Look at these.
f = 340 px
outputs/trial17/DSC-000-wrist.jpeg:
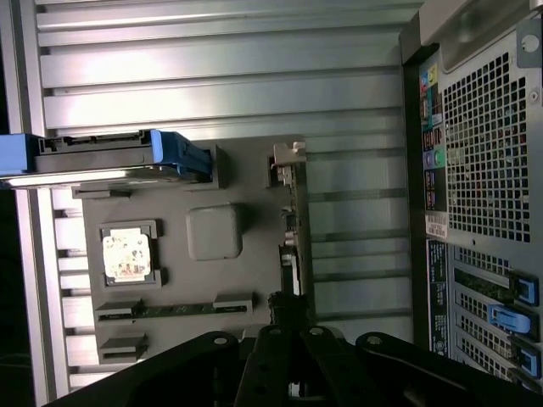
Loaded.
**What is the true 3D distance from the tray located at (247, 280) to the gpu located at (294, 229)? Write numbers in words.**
Four inches

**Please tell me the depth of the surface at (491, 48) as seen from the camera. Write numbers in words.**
Eight inches

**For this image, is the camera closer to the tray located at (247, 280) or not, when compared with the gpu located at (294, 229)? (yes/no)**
No

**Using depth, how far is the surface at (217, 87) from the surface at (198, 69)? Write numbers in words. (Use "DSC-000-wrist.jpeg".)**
One inch

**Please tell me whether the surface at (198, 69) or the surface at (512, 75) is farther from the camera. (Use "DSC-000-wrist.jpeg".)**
The surface at (198, 69)

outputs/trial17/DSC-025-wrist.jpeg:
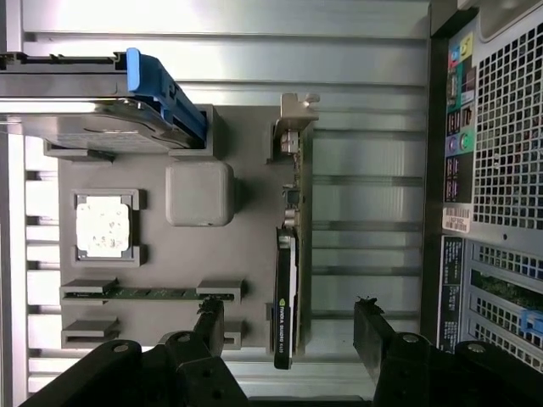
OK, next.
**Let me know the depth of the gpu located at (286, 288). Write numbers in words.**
Eight inches

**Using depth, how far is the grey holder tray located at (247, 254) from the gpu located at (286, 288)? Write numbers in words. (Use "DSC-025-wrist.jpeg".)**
Three inches

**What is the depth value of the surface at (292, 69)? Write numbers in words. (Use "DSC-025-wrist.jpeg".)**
Eleven inches

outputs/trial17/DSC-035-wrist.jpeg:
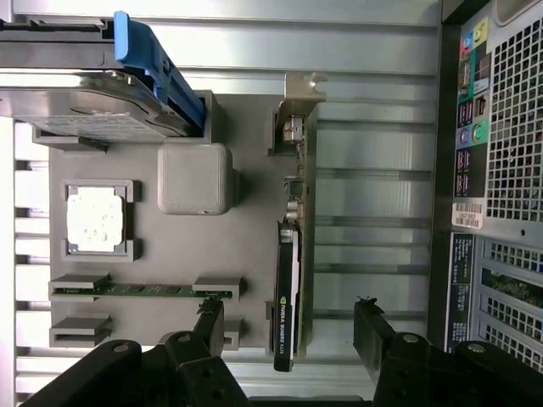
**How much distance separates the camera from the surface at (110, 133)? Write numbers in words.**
Nine inches

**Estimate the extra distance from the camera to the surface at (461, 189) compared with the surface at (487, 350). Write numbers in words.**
Six inches

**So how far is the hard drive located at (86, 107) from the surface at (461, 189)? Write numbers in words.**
Ten inches

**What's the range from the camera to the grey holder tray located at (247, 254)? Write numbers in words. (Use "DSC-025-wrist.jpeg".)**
Eleven inches

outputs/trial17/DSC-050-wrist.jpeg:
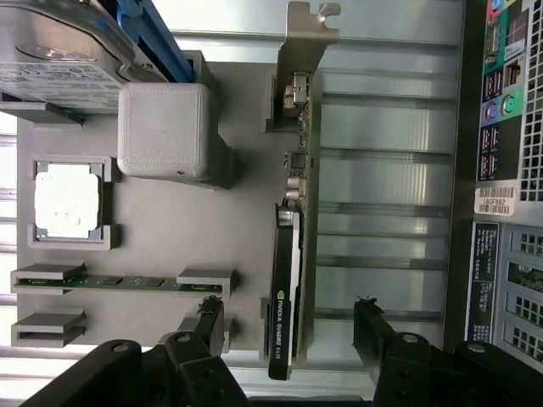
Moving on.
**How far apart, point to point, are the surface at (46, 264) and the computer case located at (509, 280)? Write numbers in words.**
Thirteen inches

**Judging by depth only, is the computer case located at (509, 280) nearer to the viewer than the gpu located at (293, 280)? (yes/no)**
No

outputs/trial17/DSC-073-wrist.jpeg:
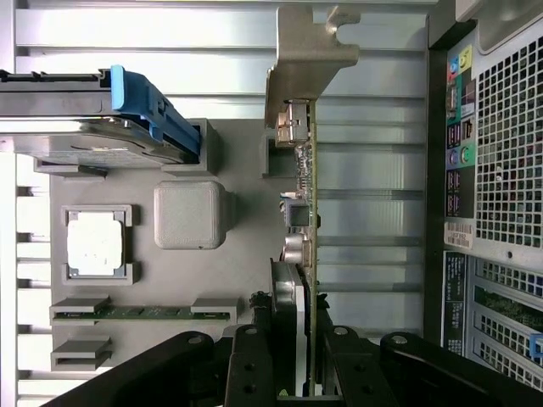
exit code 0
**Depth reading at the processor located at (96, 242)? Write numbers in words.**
Ten inches

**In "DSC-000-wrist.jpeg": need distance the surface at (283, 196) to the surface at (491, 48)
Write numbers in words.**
Eight inches

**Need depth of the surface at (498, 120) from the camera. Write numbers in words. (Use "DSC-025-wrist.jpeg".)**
Eight inches

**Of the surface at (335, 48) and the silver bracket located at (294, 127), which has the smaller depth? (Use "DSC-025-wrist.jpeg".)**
The silver bracket located at (294, 127)

